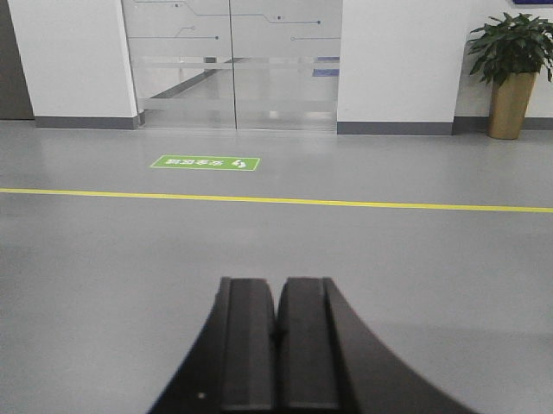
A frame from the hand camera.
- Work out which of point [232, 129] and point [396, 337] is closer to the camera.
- It looks like point [396, 337] is nearer.
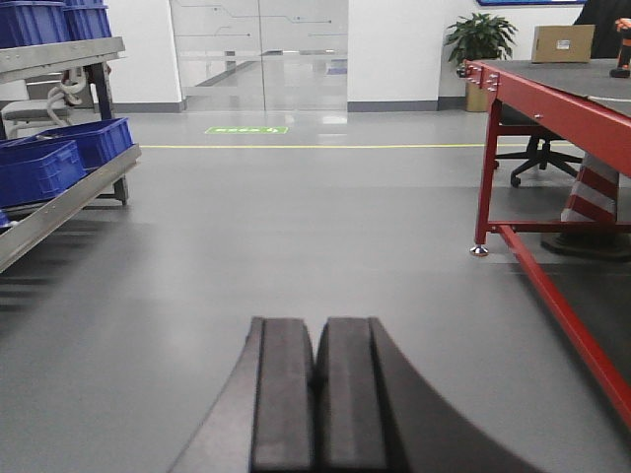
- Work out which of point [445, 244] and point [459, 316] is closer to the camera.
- It looks like point [459, 316] is nearer.
